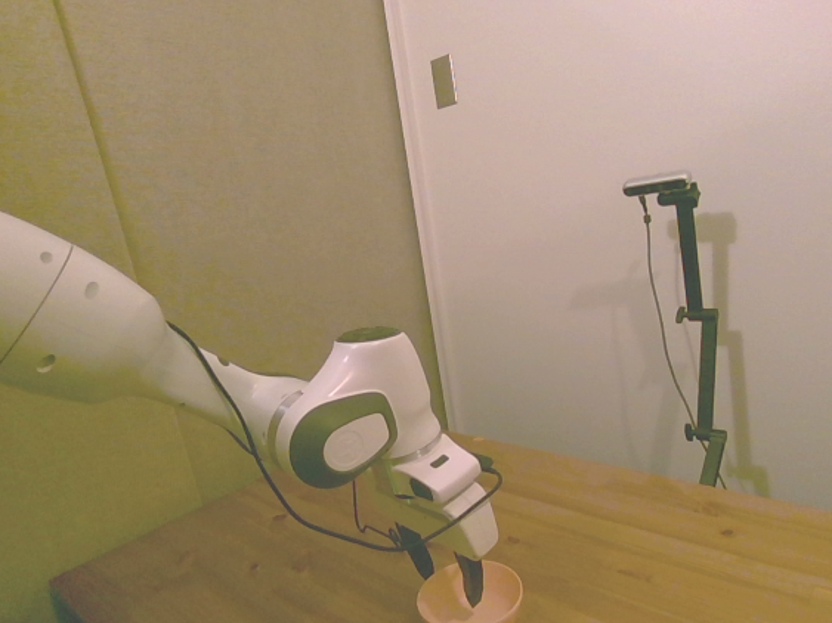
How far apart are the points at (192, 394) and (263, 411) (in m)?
0.067
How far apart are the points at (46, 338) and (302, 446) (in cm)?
21.2
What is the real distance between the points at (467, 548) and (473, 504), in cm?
5.3
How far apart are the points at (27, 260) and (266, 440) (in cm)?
25.5
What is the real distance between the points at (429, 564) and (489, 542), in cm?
16.8
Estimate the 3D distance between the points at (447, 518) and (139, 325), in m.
0.356
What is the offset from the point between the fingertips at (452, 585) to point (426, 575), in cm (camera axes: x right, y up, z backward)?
-3.5, 0.5, -2.2
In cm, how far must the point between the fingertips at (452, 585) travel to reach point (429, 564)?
4.3
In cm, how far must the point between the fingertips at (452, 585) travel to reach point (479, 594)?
4.9
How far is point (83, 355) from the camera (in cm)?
39.4
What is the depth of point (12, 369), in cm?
38.2
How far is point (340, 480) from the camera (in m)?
0.545
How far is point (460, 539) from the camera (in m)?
0.617
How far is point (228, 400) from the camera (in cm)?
58.5
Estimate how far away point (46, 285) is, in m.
0.376
